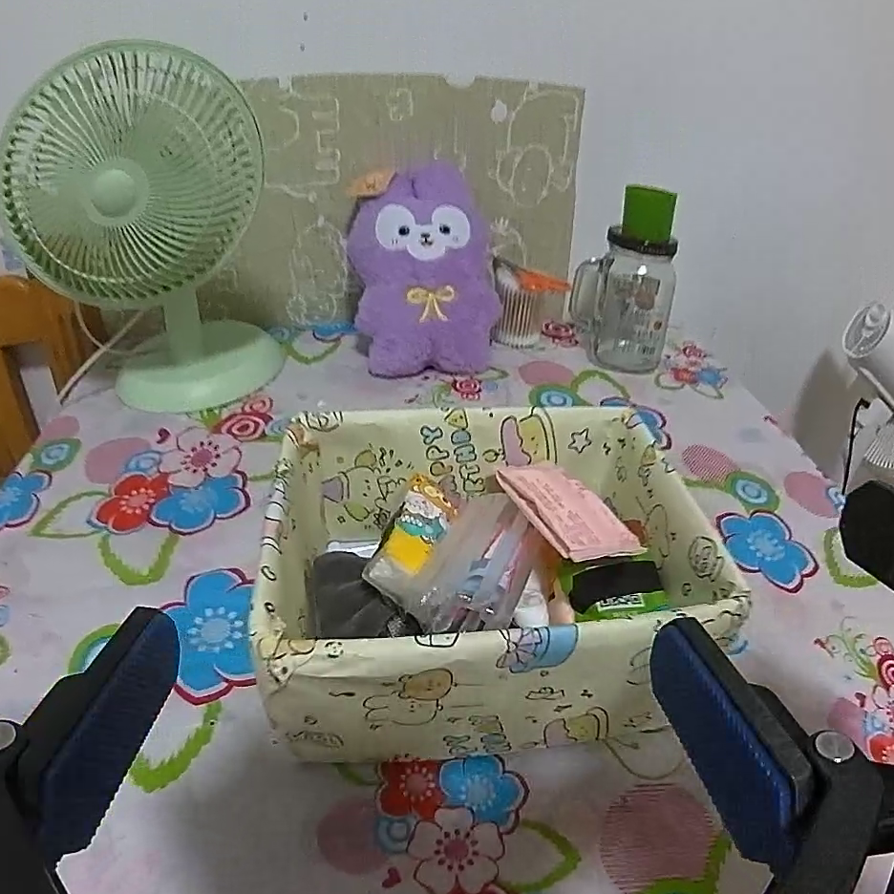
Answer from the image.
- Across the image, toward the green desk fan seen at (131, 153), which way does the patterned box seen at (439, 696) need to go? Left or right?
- left
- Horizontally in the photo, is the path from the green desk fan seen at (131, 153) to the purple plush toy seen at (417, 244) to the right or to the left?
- right
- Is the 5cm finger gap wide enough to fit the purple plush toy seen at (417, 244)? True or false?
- false
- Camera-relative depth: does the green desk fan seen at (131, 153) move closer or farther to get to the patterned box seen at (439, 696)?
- closer
